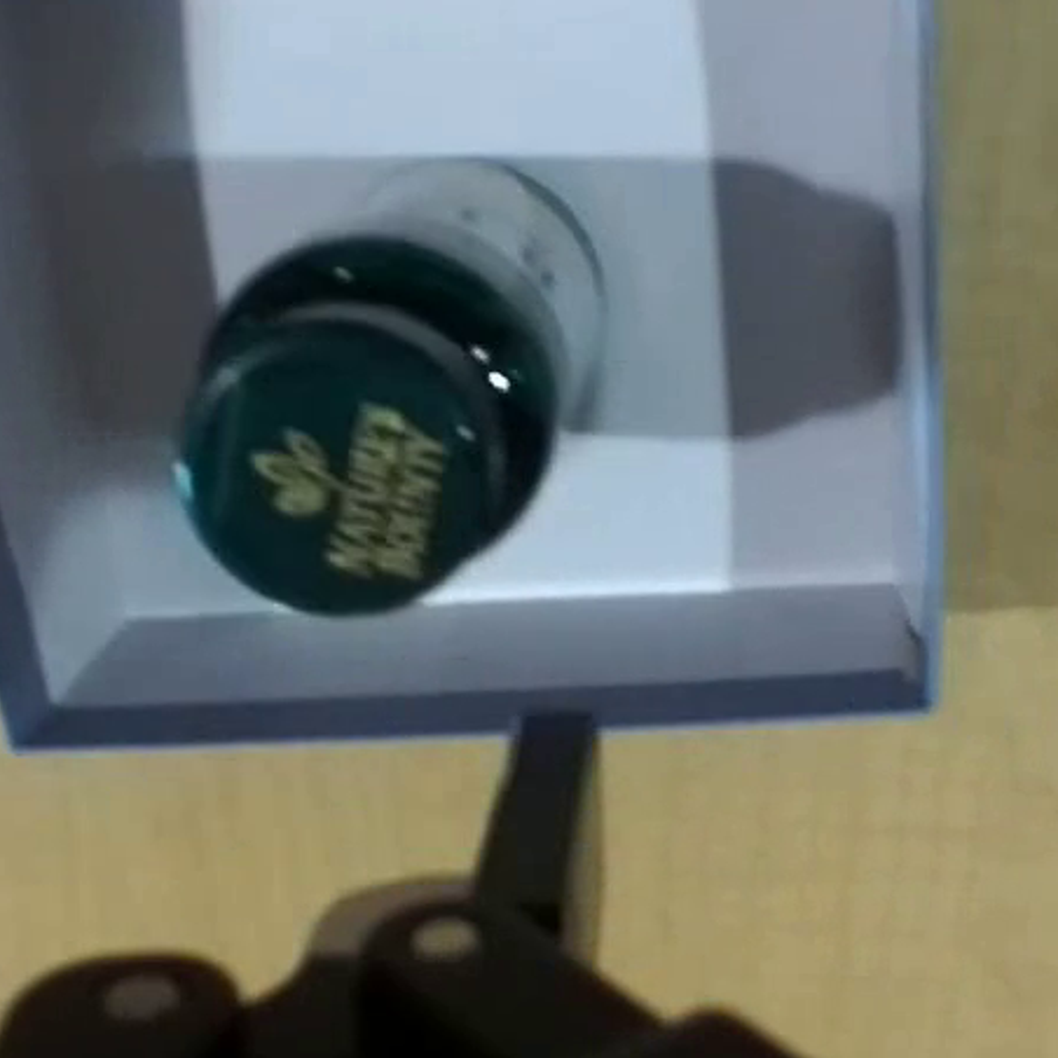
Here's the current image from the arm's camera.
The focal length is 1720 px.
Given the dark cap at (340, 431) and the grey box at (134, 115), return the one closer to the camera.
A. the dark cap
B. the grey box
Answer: A.
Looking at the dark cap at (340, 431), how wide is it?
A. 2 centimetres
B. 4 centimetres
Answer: B.
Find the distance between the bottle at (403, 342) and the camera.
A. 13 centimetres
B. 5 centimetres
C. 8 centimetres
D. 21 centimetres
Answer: D.
